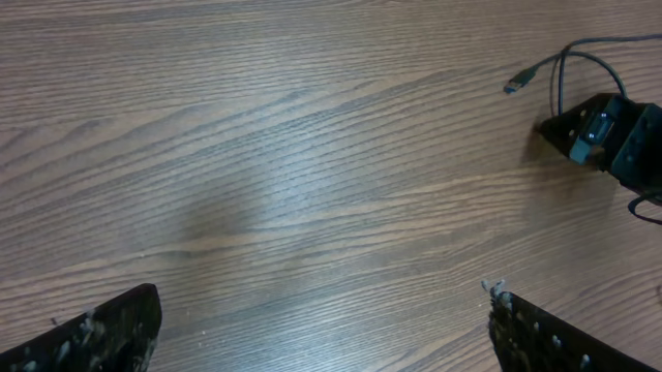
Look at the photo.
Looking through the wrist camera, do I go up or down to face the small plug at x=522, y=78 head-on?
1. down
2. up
2
